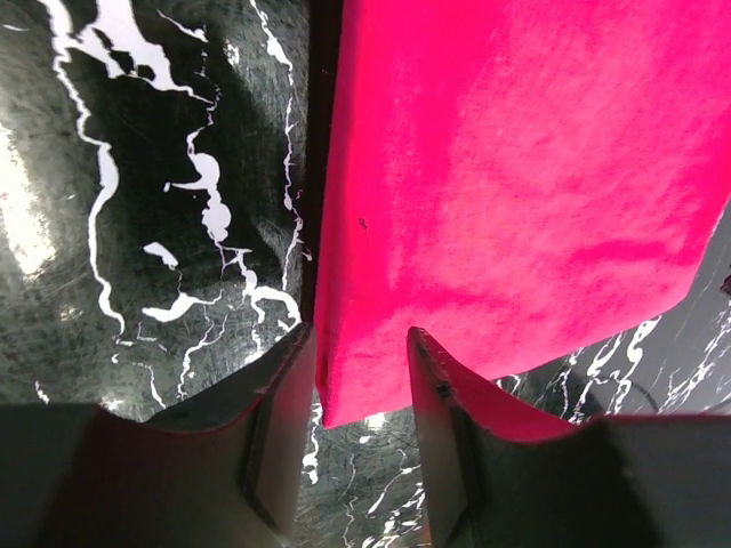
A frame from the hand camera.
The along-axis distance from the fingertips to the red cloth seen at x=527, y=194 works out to 0.05 m.
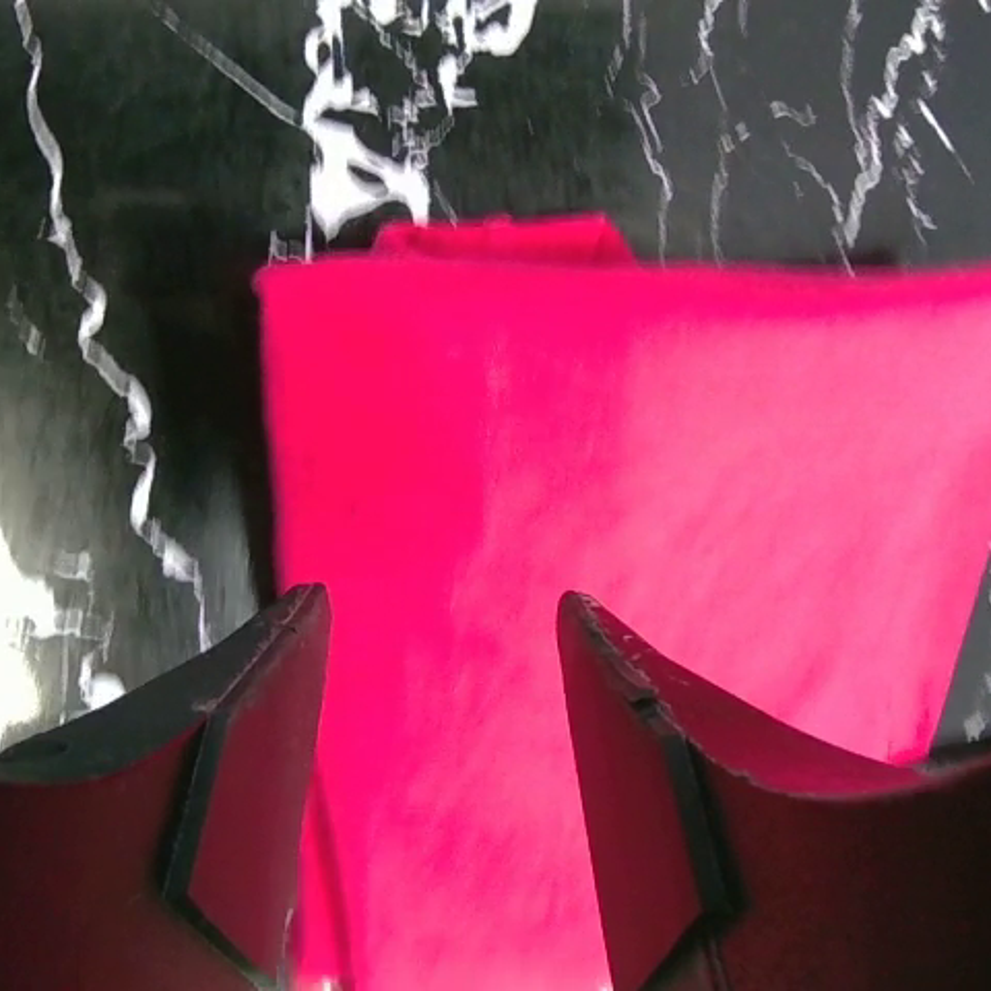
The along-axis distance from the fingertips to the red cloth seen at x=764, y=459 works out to 0.06 m.
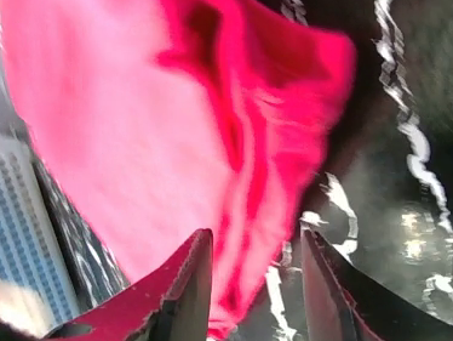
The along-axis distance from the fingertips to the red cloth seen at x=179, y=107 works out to 0.05 m.
